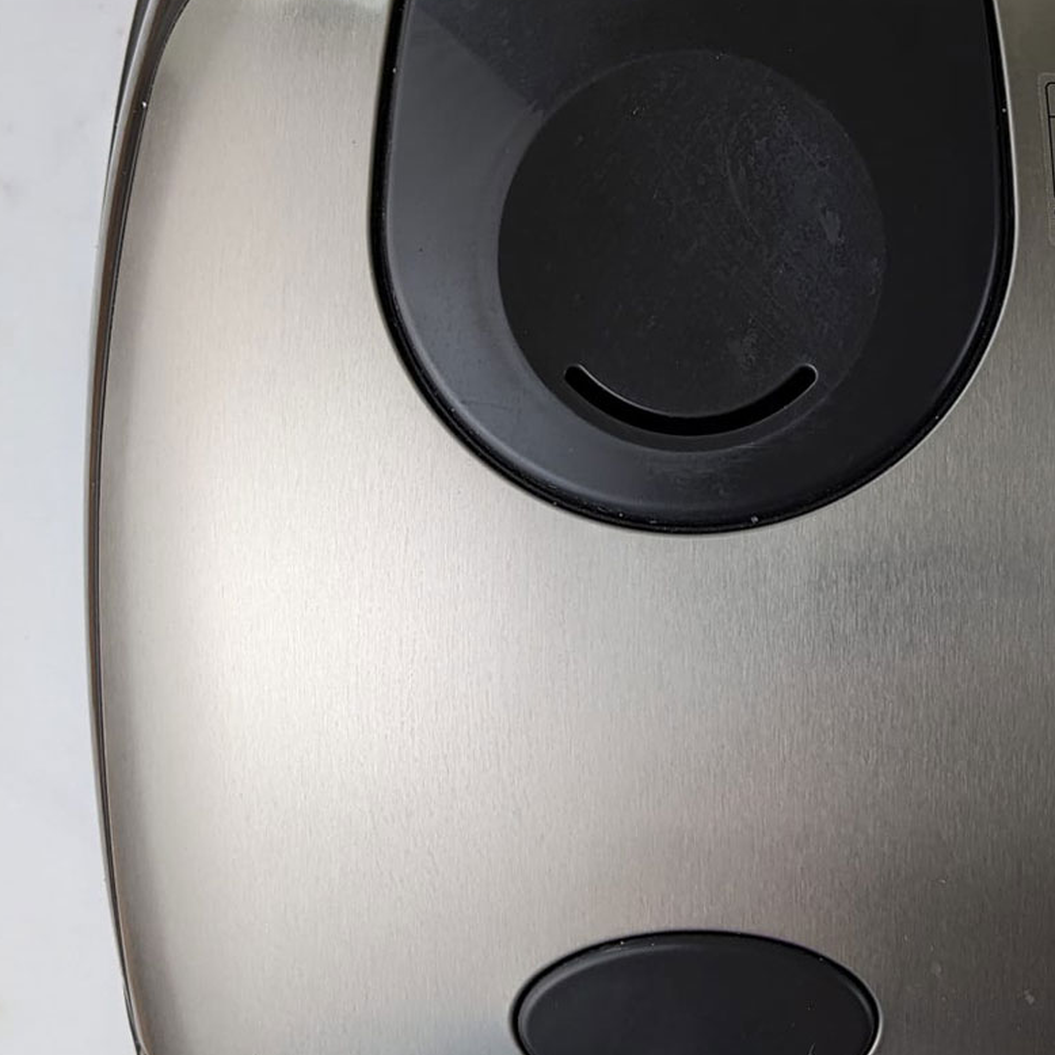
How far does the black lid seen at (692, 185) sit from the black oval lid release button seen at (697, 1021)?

12.9 cm

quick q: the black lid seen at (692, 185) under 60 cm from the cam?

yes

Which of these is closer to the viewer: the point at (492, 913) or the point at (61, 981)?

the point at (492, 913)

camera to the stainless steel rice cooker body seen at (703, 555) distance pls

36.9 cm

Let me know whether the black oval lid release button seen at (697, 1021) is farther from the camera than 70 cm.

no

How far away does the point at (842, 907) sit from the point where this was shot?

37.1 cm

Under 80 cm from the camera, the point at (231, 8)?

yes

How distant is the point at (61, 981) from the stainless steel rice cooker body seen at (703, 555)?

23.2 cm

